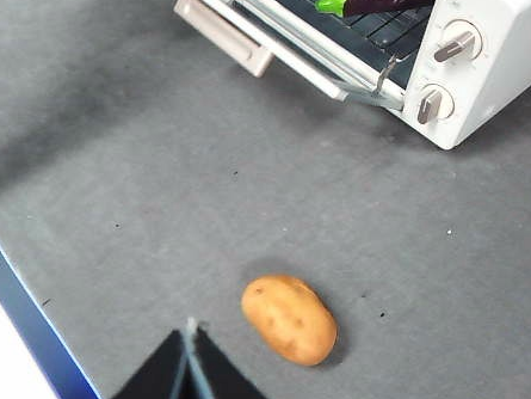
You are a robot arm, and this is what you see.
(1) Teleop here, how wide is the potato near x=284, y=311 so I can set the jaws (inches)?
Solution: 2 inches
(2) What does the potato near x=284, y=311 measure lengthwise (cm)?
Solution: 9 centimetres
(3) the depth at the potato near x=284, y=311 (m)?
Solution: 0.46 metres
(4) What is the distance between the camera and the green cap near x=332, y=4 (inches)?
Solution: 22 inches
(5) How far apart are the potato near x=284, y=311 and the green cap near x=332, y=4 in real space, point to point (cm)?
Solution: 32 centimetres
